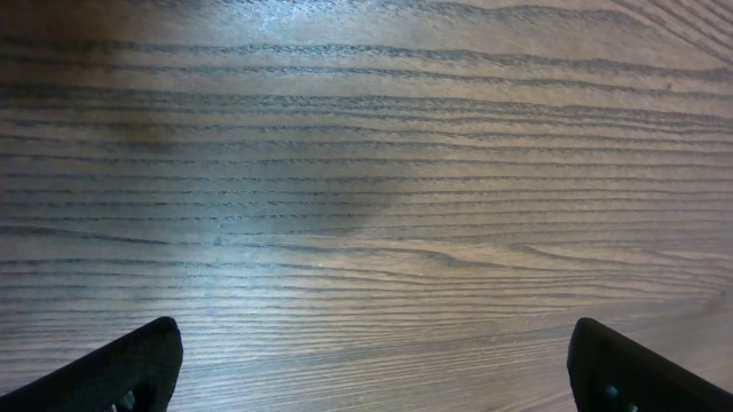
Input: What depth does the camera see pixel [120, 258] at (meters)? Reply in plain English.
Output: The camera sees pixel [120, 258] at a depth of 0.132 meters.
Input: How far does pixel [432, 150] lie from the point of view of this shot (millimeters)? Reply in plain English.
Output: Measured from the camera, pixel [432, 150] is 157 millimeters away.
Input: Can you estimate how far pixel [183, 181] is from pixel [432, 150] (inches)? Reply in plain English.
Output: The distance from pixel [432, 150] to pixel [183, 181] is 3.8 inches.
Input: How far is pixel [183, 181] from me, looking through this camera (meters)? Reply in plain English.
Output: The range from the camera to pixel [183, 181] is 0.126 meters.
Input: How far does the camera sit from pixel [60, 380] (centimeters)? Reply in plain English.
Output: The depth of pixel [60, 380] is 6.4 centimeters.
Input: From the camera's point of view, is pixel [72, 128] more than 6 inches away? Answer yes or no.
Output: No.
